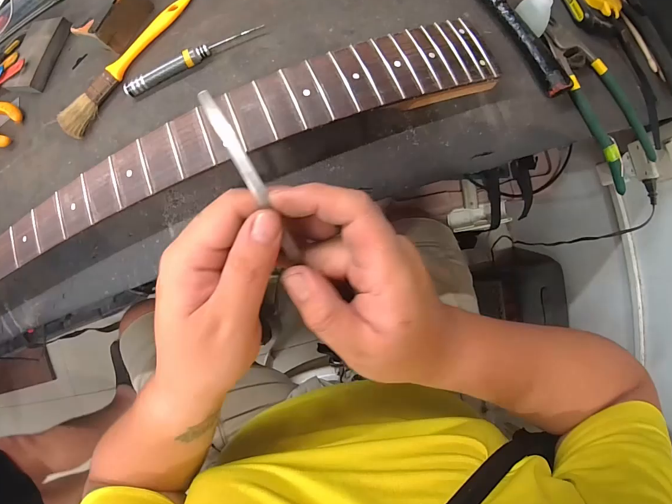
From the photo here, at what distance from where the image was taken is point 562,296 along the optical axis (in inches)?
29.76

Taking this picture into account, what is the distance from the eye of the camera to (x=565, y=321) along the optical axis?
0.75 m

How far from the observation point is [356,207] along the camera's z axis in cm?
18.3

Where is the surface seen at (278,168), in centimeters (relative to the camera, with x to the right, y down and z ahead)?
(-4.6, -6.8, 29.0)

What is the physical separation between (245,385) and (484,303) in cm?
67.4

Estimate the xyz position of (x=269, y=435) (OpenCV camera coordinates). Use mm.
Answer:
(-62, 186, 332)

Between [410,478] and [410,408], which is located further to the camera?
[410,408]

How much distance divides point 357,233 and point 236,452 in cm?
27.1

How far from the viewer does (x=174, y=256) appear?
7.11 inches

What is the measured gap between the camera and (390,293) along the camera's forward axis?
0.19 metres

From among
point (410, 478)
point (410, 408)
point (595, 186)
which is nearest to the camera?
point (410, 478)

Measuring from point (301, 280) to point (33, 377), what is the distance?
1.32 metres

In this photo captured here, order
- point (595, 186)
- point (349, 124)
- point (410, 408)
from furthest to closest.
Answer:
point (595, 186) → point (410, 408) → point (349, 124)

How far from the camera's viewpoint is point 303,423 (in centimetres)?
34.3

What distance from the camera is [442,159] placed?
28.6cm

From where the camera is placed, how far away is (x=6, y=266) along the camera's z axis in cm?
25.1

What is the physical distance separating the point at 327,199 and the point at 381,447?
21.2cm

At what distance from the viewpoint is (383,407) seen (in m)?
0.36

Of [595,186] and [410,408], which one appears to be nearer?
[410,408]

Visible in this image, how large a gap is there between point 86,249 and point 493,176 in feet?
2.07

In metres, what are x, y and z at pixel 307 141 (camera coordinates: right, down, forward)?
(-0.021, -0.090, 0.287)

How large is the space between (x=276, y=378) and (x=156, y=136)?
16.31 inches

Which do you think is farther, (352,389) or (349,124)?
(352,389)
